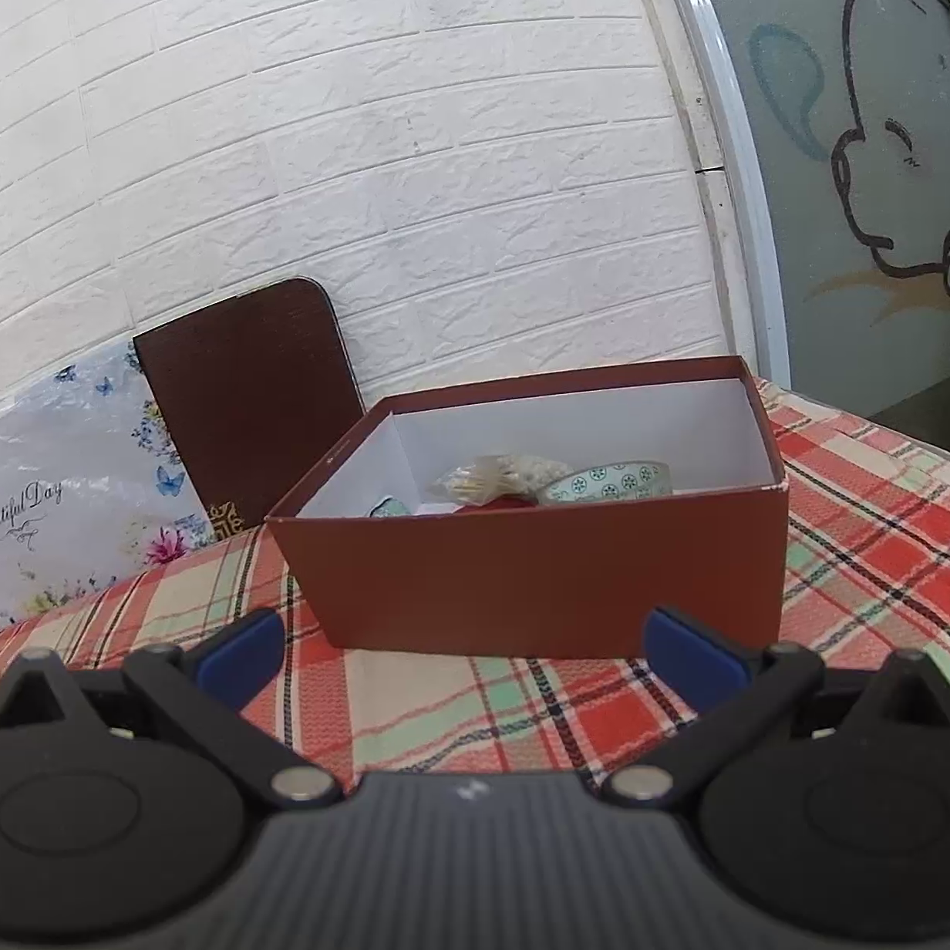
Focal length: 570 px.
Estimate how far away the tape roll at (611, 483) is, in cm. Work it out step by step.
Real size ~ 7.9 cm
Edges: (547, 487), (670, 478)
Size in pixels = sqrt((670 - 547)**2 + (487 - 478)**2) = 123 px
Distance = focal length * real size / size in pixels = 570 * 7.9 / 123 = 36.6 cm
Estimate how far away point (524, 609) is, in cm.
27.8
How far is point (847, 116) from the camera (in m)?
0.581
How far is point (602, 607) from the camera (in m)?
0.262
